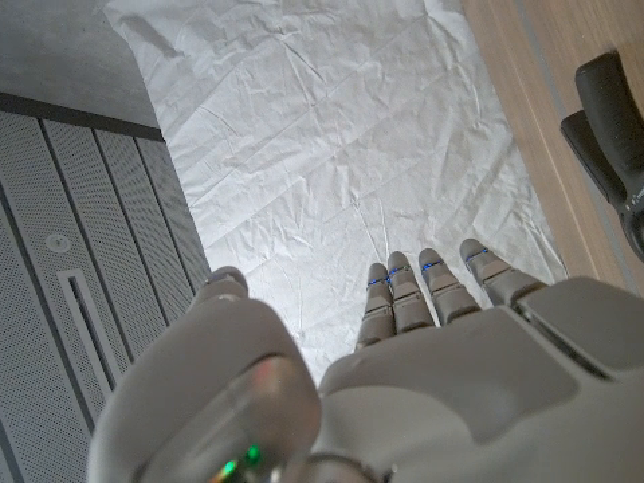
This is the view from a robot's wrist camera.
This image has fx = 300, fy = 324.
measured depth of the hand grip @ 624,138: 20.6 centimeters.
